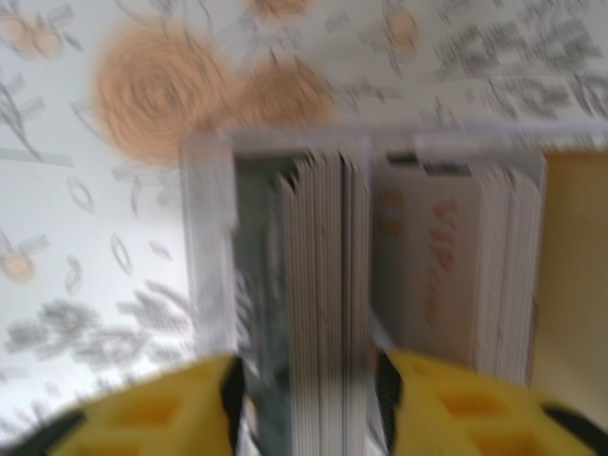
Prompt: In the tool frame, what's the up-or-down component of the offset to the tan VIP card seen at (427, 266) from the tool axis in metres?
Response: 0.027 m up.

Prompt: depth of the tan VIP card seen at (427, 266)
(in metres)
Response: Around 0.086 m.

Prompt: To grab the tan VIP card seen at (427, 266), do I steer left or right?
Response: Right.

